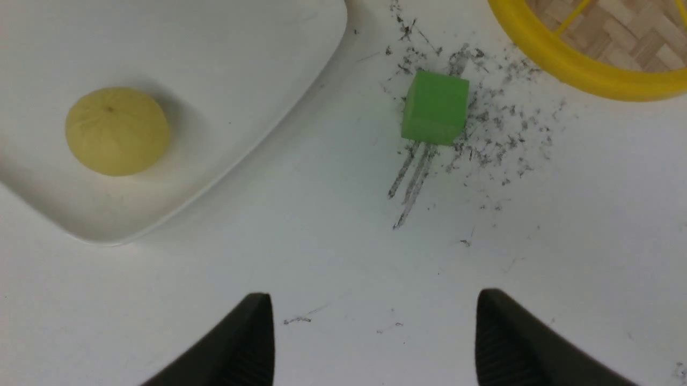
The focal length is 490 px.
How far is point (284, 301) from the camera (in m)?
0.30
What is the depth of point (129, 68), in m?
0.33
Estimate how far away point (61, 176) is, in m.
0.30
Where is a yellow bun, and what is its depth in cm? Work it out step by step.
Location: (116, 131)
Edge pixels: (103, 88), (132, 175)
Size in pixels = √((132 - 103)² + (175 - 88)²) = 92 px
True size ≈ 5.3 cm
Distance from the camera = focal length × true size / size in pixels = 490 × 5.3 / 92 = 28.2 cm
